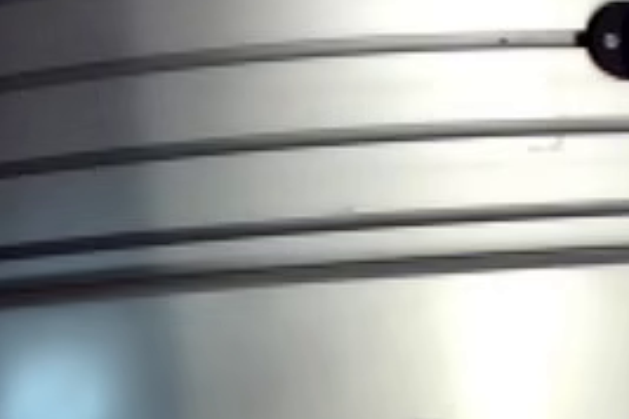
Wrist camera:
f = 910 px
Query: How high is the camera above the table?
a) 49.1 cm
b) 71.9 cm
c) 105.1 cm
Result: a) 49.1 cm
